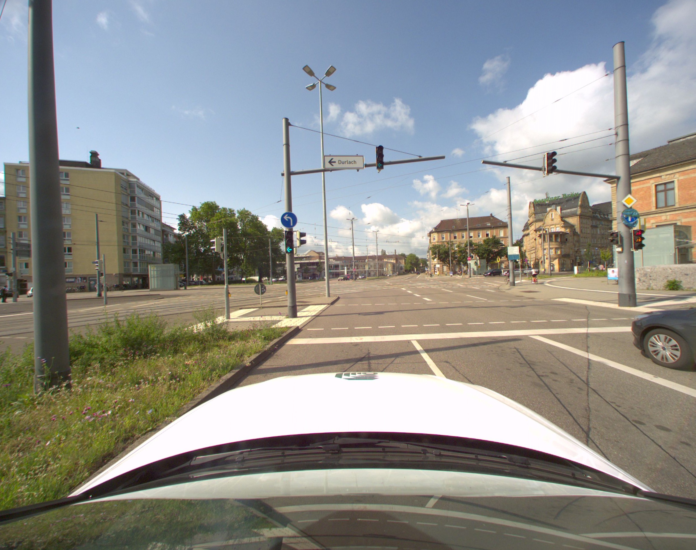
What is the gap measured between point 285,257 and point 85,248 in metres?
42.7

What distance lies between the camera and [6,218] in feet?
149

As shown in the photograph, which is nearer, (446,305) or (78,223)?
(446,305)

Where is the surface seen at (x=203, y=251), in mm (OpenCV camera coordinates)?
(-39324, -5610, 68571)

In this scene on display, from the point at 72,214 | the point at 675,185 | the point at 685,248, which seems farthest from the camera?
the point at 72,214

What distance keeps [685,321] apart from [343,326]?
21.6 ft

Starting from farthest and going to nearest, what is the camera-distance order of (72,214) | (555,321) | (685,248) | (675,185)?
(72,214) > (675,185) > (685,248) > (555,321)

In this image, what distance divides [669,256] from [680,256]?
1.57m

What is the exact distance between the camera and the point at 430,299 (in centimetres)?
1570

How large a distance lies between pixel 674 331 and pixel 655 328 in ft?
0.86

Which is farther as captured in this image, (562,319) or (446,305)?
(446,305)

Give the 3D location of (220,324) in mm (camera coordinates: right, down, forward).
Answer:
(-3142, 1207, 6192)

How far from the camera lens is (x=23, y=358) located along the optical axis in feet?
13.1

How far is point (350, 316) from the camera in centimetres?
963

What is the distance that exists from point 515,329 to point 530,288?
16.8 metres

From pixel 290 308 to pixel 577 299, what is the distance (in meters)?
14.9

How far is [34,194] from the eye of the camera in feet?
10.6

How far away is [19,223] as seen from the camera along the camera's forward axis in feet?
150

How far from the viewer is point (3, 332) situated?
29.9 ft

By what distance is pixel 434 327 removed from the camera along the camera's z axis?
747cm

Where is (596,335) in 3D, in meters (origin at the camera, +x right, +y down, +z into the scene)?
(5.77, 1.45, 6.17)

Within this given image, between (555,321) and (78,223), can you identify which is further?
(78,223)

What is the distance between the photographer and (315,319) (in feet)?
30.4
